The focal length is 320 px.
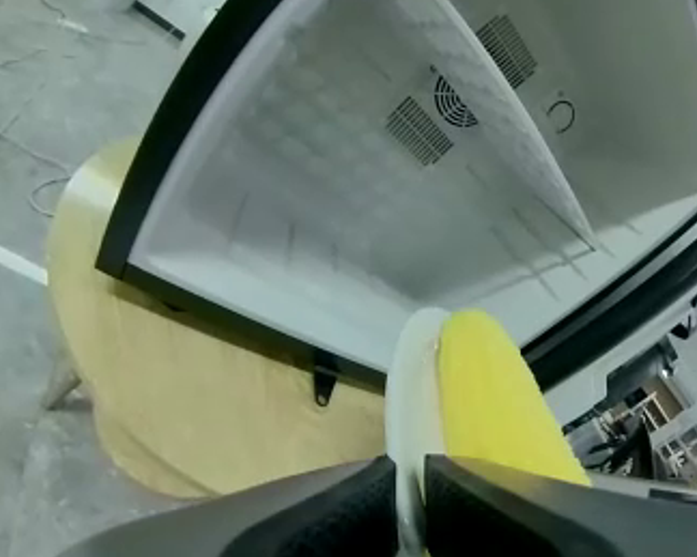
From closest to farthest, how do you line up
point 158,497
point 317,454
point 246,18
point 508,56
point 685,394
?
point 246,18
point 158,497
point 317,454
point 508,56
point 685,394

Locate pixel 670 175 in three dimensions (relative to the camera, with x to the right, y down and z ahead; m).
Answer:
(0.360, -0.128, 0.257)

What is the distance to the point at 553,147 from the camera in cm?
39.5

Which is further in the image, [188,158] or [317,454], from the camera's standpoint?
[317,454]

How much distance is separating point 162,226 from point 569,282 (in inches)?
15.64

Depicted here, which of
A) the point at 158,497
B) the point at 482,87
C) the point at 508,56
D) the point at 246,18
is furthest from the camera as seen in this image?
the point at 508,56

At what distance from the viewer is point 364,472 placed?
88mm

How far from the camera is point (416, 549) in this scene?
0.090m

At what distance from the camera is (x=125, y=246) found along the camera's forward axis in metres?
0.212

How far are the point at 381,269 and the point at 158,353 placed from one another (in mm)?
321

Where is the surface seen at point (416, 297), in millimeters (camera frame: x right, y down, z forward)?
(105, 30, 498)

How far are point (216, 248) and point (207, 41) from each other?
0.168m

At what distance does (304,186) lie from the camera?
0.416 meters

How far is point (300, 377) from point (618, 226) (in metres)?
0.393

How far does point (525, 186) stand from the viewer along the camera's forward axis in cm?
41.4

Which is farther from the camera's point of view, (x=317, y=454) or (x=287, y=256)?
(x=287, y=256)

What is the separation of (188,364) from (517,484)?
0.253m

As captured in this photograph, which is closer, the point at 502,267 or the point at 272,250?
the point at 272,250

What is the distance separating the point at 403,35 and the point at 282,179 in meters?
0.219

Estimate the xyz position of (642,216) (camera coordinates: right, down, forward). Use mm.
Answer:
(325, -77, 275)

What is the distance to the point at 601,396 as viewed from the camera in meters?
0.506

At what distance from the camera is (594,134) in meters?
0.357

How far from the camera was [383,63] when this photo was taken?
1.085 feet
